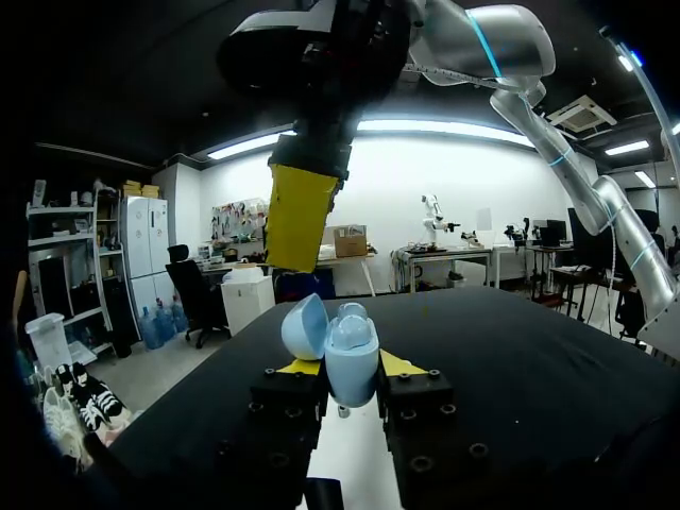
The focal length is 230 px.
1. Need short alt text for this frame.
Wrist view of a robot lab with a black-topped table
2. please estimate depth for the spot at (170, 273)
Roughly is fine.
5 ft
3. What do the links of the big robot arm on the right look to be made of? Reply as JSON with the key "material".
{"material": "metal"}
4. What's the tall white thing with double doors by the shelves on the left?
It looks like a tall white refrigerator or cabinet.
